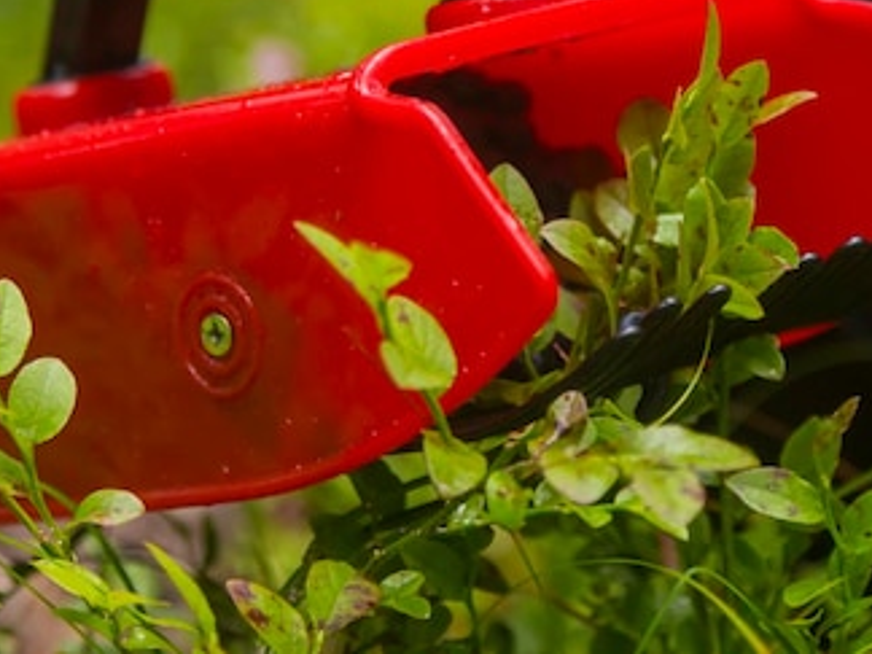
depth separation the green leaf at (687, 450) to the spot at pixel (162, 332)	10cm
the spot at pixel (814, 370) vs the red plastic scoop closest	the red plastic scoop
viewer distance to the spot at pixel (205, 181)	72cm
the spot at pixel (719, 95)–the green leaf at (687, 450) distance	8cm
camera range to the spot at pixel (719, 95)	68cm
